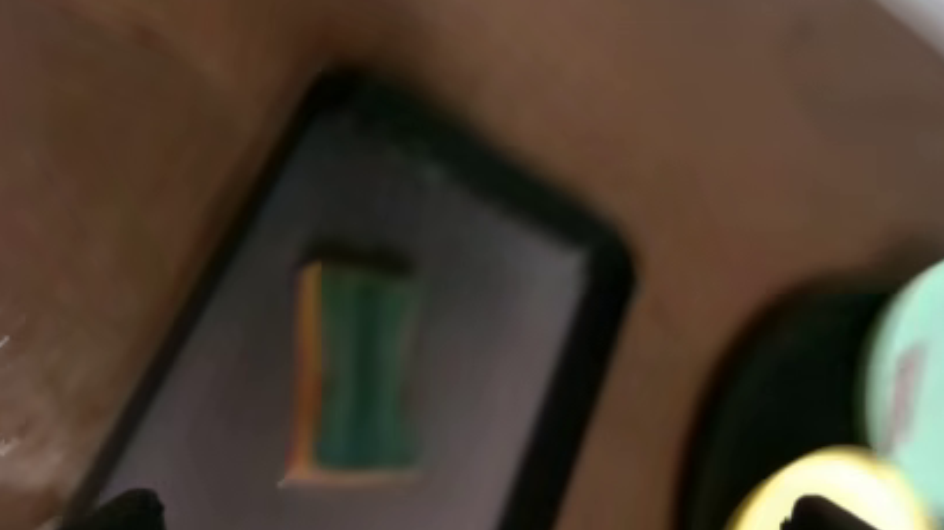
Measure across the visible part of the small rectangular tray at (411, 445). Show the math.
Real size ≈ 19.4 cm
Edges: (183, 314), (552, 526)
Size in the image = √((552 − 183)² + (526 − 314)²) = 426 px
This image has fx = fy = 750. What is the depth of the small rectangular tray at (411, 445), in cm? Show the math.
Depth = focal length × real size ÷ size in the image = 750 × 19.4 ÷ 426 = 34.2 cm
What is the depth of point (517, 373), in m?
0.383
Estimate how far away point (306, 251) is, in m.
0.352
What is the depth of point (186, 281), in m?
0.330
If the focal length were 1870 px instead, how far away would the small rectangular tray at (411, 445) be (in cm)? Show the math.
Depth = focal length × real size ÷ size in the image = 1870 × 19.4 ÷ 426 = 85.2 cm
